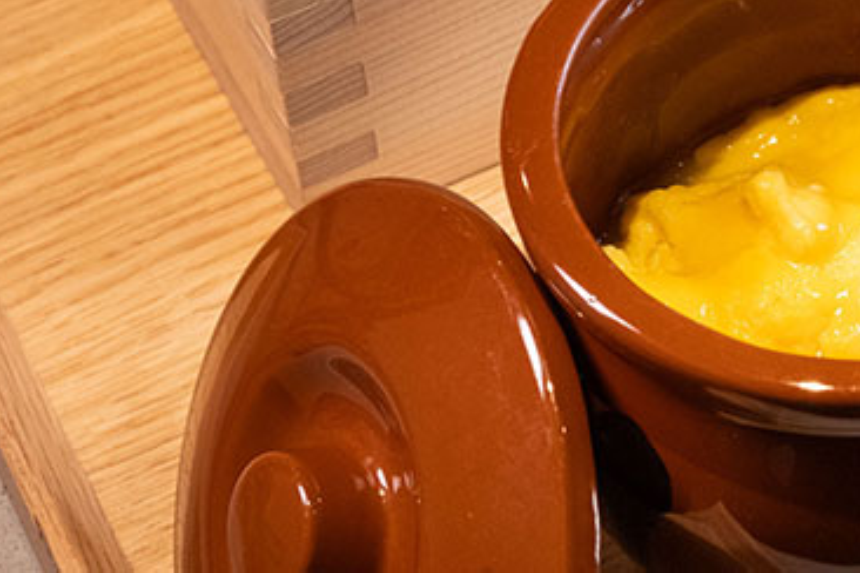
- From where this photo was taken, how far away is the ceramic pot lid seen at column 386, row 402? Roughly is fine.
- 17 inches
